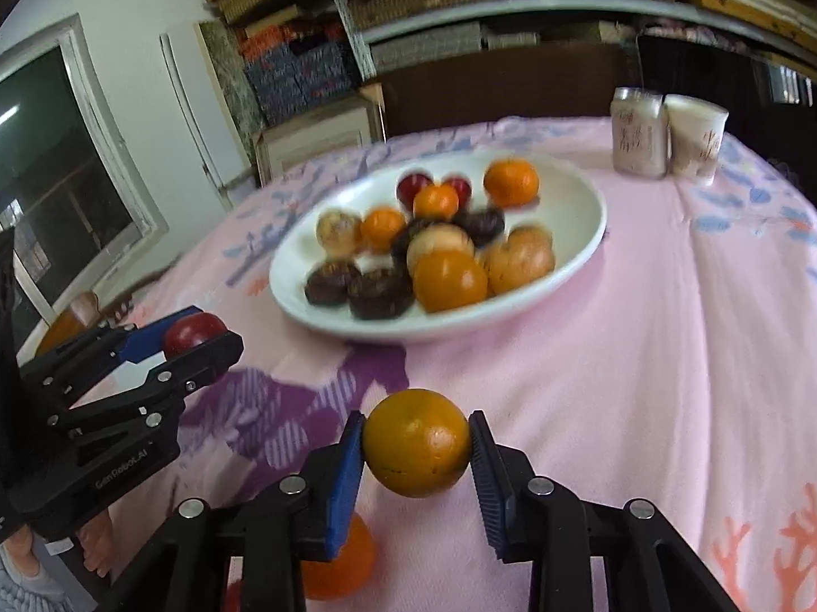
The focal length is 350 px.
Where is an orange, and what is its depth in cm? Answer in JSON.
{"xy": [417, 448], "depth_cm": 9.9}
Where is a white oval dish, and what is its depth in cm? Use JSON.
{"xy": [571, 207], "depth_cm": 23.5}
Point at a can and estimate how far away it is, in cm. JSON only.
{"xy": [636, 110], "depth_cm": 23.5}
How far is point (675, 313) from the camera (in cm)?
16.1
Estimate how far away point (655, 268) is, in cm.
19.0
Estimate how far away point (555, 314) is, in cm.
18.8
